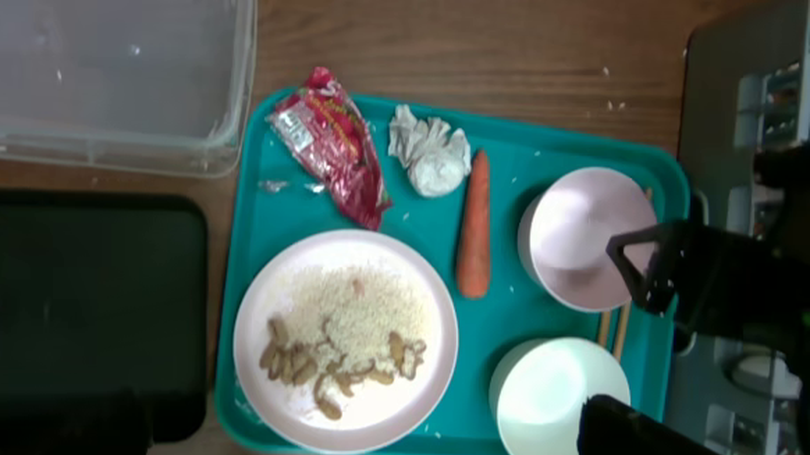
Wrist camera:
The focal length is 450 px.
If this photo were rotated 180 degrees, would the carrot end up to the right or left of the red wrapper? left
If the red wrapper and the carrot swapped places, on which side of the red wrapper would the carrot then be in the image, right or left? left
